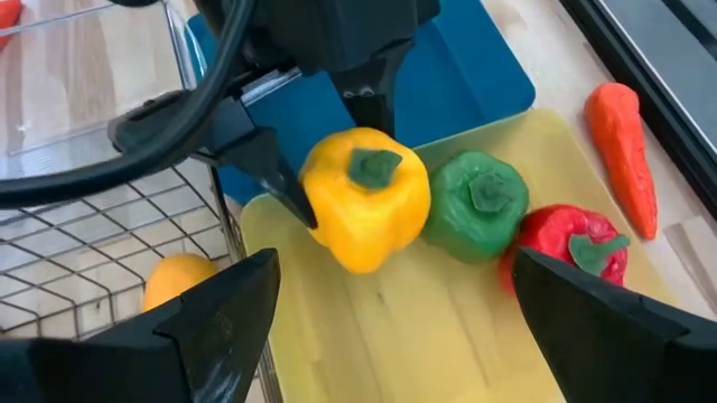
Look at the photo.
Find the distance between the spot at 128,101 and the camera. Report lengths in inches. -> 14.4 inches
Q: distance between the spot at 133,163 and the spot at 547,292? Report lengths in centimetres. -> 11.9 centimetres
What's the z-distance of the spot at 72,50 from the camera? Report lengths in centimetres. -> 39.0 centimetres
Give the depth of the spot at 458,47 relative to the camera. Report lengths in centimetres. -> 36.6 centimetres
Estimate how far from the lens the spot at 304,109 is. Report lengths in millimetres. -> 362 millimetres
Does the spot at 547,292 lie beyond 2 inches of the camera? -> Yes
